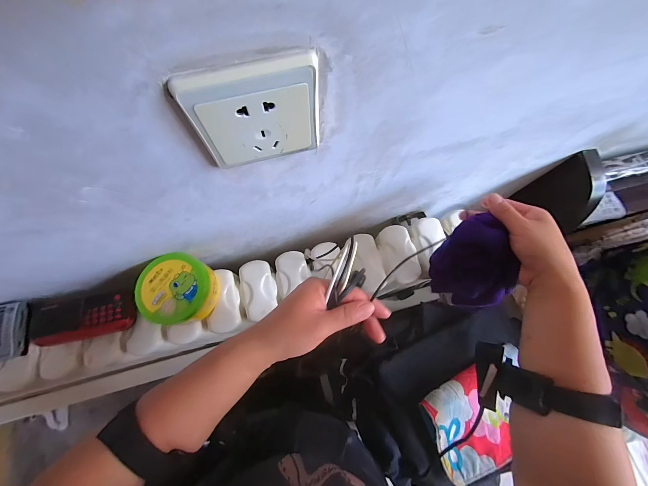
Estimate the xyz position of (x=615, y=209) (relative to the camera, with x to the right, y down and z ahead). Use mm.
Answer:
(626, -73, 597)

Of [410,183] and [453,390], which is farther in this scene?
[453,390]

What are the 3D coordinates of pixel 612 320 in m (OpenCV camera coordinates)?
(0.580, 0.155, 0.560)

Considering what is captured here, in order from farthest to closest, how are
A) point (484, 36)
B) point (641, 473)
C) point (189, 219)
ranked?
point (641, 473) → point (189, 219) → point (484, 36)

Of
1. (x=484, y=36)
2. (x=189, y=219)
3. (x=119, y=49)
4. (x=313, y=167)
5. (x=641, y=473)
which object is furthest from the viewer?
(x=641, y=473)

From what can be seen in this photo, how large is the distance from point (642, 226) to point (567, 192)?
23.94 inches

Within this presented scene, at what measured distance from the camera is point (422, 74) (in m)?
0.199

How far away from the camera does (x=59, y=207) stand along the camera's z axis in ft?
0.759

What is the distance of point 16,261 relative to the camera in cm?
30.0

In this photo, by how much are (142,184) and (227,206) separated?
0.286 feet

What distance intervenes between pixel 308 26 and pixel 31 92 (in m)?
0.143

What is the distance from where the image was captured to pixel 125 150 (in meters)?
0.191

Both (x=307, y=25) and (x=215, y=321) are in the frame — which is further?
(x=215, y=321)

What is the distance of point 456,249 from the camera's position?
37.4cm

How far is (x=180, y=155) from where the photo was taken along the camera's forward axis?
0.687 feet

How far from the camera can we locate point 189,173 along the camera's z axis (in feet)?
0.762

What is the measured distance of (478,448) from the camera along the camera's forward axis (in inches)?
17.91

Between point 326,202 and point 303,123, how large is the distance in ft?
0.556

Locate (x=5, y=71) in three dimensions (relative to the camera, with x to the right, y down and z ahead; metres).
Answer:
(-0.146, -0.079, 0.128)

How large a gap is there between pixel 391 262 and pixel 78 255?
0.410 m

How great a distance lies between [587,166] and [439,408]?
0.447m

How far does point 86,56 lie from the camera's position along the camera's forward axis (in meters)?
0.131
